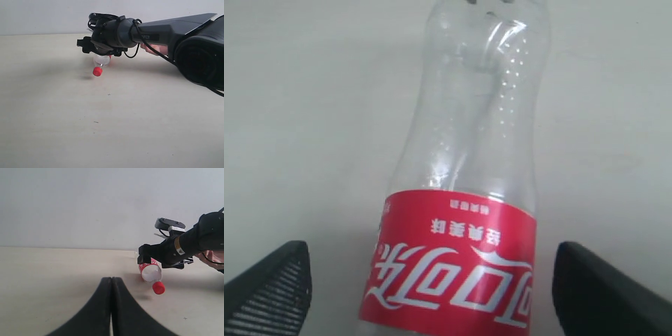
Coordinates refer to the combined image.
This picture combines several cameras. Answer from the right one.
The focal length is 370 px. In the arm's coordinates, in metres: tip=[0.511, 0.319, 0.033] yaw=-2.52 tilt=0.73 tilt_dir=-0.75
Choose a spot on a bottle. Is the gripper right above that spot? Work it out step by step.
Bottle: at (454, 278)
Where the gripper would land: (435, 269)
Offset right in the image ≈ 0.006 m
Offset up in the image ≈ -0.003 m
Image right, in the arm's axes = (cos(yaw), sin(yaw)) = (cos(-2.52), sin(-2.52)) = (-0.813, -0.582)
Image up, in the arm's axes = (-sin(yaw), cos(yaw)) = (0.582, -0.813)
Move = offset right × image right + offset up × image up = 0.006 × (-0.813, -0.582) + (-0.003) × (0.582, -0.813) = (-0.007, -0.001) m
Goal = tip + move = (0.511, 0.319) + (-0.007, -0.001) = (0.504, 0.318) m
Length of the move = √((-0.007)² + (-0.001)²) = 0.007 m
Lined up (within 0.02 m)? 0.007 < 0.02, so yes
